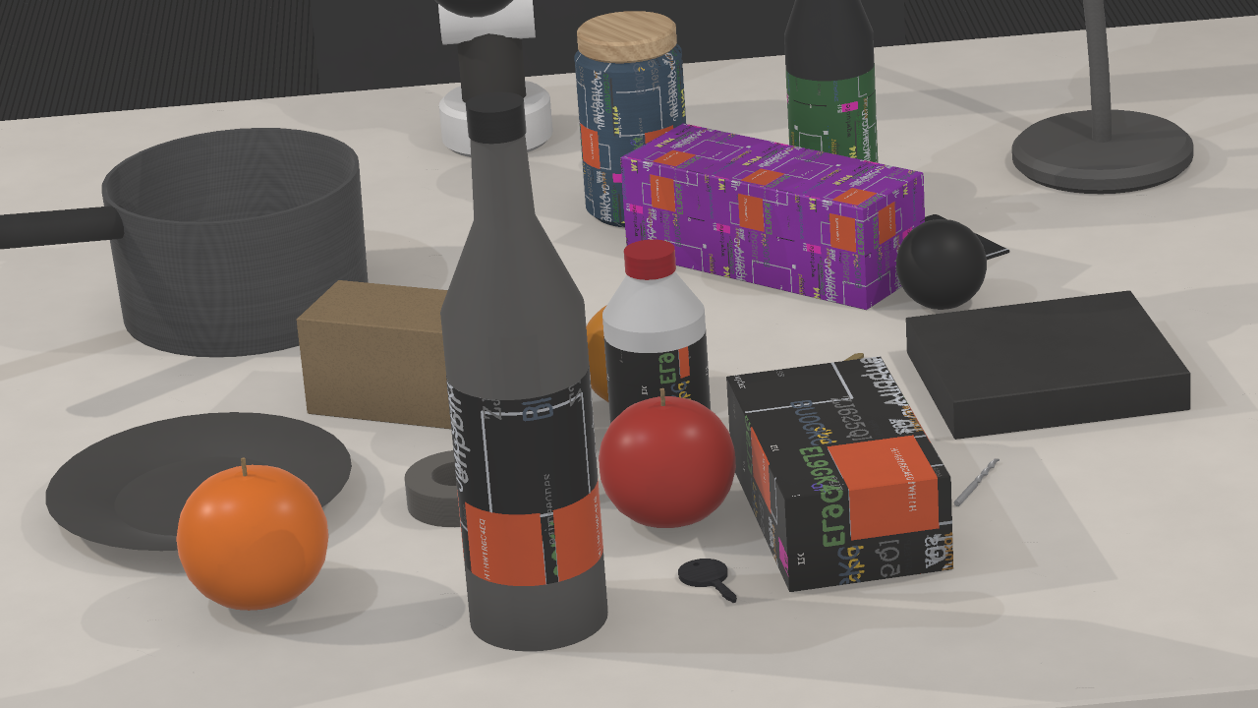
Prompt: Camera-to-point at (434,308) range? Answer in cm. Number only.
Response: 210

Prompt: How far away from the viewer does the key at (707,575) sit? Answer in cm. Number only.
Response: 190

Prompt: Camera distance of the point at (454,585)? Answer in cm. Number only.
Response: 191

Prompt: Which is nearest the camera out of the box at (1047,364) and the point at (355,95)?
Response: box at (1047,364)

